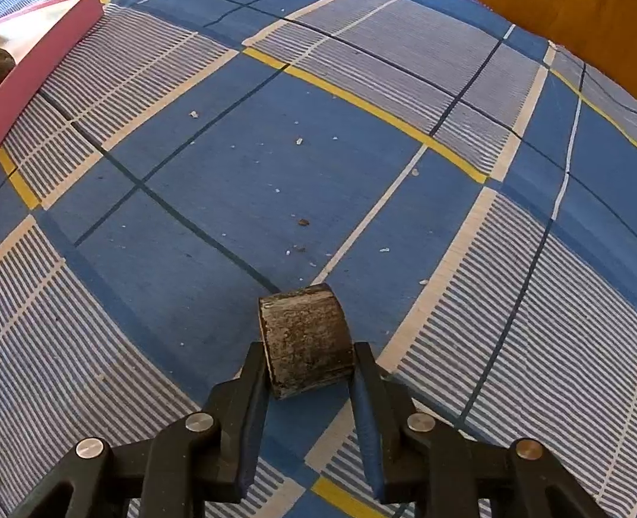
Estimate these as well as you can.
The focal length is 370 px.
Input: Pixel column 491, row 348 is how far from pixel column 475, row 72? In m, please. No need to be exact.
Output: 0.18m
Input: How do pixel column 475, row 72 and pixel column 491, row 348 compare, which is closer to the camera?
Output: pixel column 491, row 348
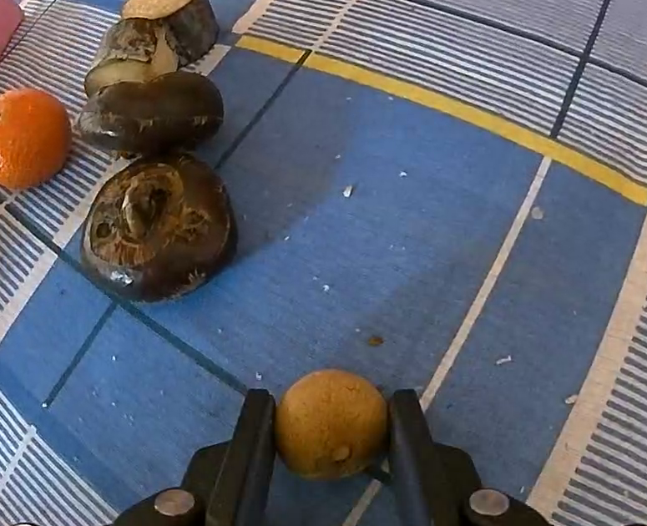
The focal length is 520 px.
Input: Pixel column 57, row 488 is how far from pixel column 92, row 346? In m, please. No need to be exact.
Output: 0.05m
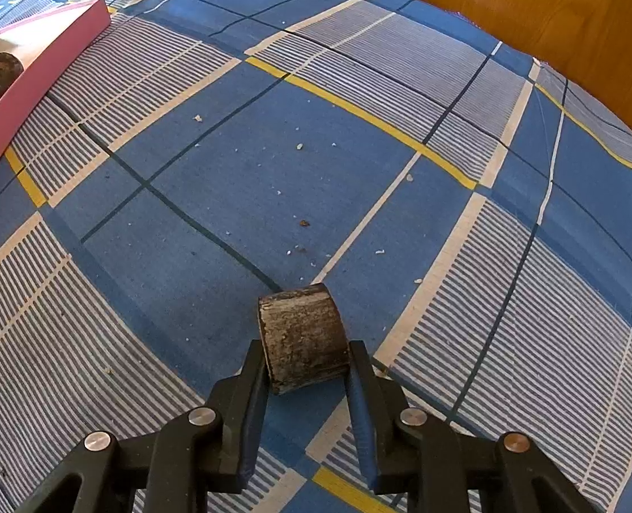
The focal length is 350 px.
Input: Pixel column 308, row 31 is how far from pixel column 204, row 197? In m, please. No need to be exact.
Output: 0.17m
